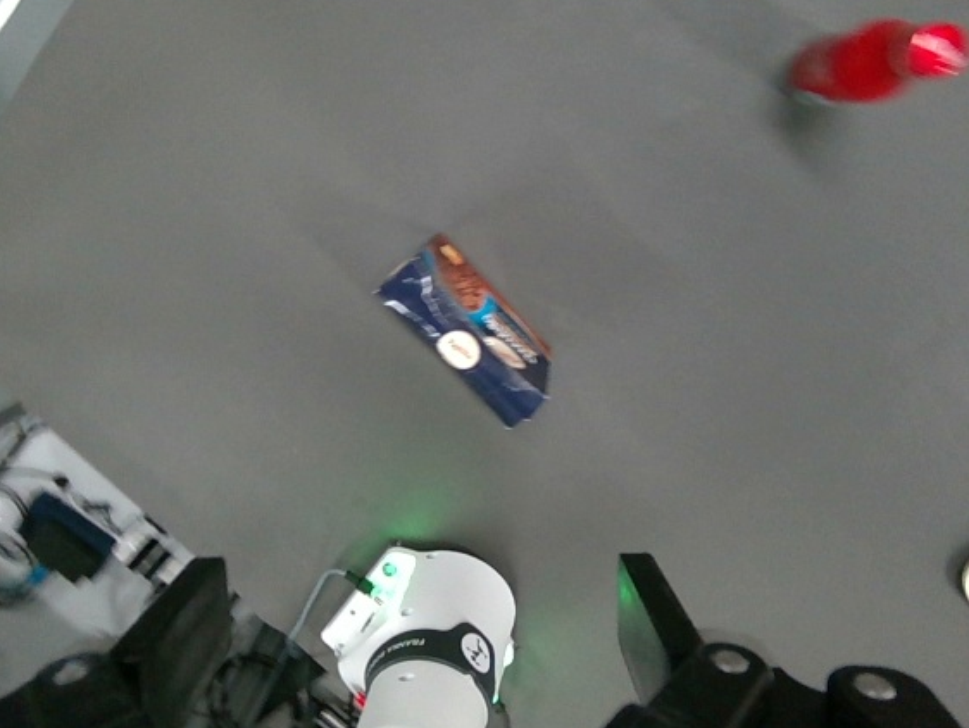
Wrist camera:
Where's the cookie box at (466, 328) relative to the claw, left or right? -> right
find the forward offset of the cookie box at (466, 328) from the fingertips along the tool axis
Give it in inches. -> 12.0
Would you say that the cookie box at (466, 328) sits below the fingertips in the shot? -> no
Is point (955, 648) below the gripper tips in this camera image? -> yes
